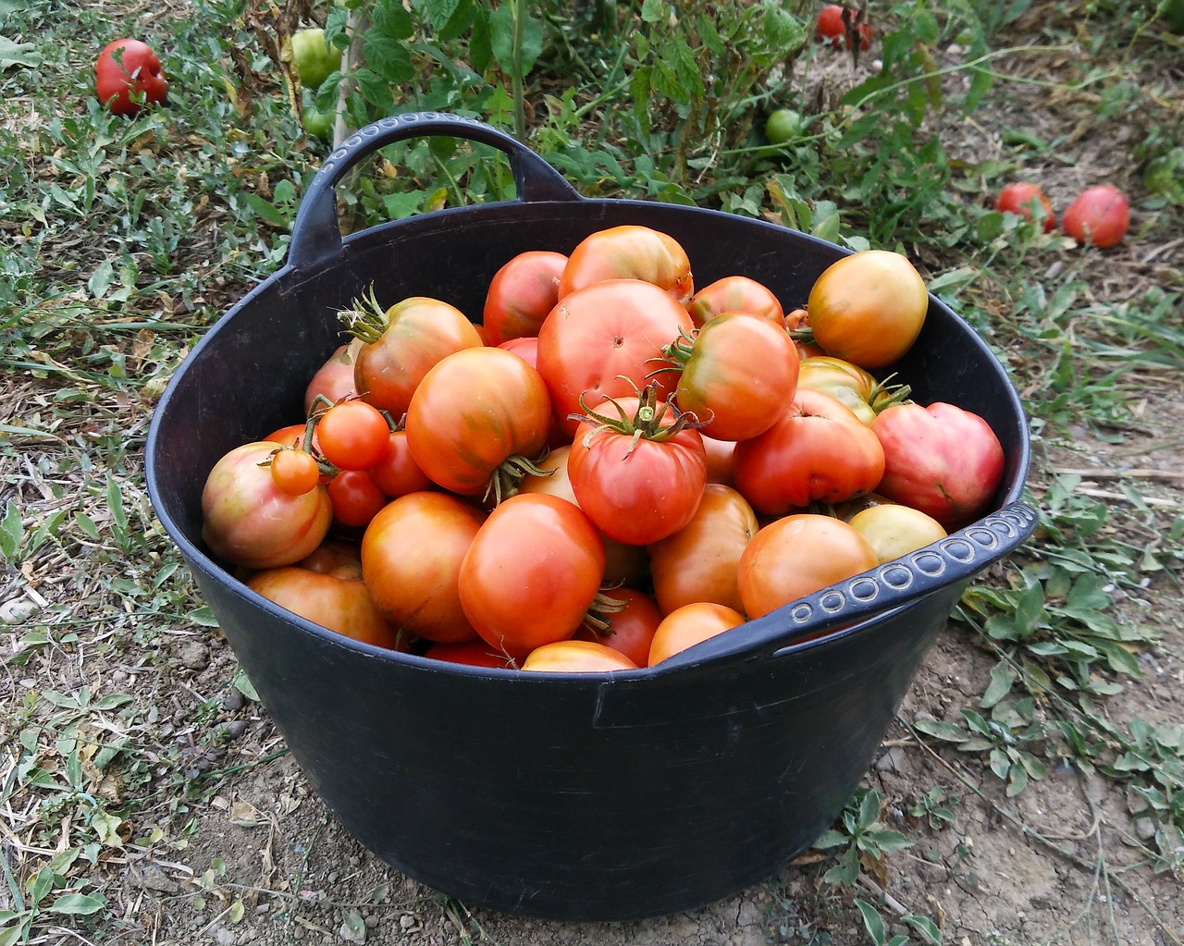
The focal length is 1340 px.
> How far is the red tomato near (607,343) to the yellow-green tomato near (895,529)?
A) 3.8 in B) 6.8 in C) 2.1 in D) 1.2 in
B
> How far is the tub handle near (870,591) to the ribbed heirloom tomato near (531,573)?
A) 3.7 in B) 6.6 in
B
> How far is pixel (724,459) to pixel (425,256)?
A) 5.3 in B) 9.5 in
B
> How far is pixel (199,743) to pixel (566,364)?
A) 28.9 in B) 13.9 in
B
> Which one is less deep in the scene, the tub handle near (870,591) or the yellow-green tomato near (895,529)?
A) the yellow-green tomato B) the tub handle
B
